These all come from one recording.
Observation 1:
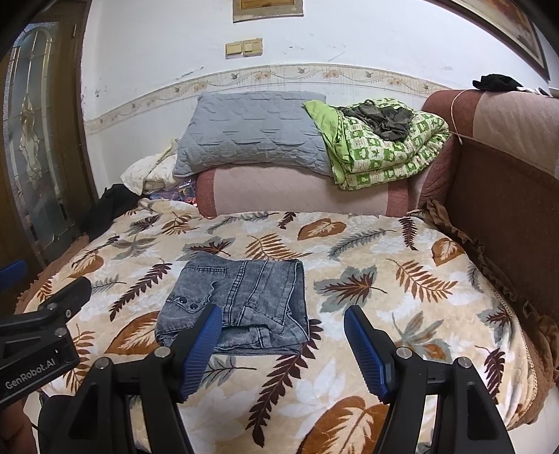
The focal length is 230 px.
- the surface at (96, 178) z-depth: 105.9 cm.
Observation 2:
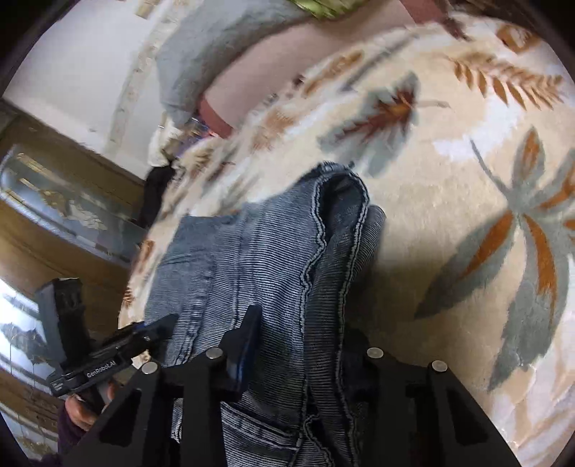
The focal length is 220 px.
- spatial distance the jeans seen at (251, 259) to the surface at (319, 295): 4.9 cm.
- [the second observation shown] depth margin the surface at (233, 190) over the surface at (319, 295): 25.0 cm.
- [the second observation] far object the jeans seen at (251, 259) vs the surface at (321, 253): The jeans seen at (251, 259).
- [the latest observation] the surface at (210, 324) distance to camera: 13.6 cm.
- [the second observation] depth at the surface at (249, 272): 12.7 cm.
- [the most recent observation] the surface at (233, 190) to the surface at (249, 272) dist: 26.0 cm.
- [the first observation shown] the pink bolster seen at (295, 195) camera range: 77.3 cm.
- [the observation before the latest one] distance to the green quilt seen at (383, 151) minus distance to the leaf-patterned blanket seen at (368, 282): 15.4 cm.
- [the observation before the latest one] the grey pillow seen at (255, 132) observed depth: 72.9 cm.
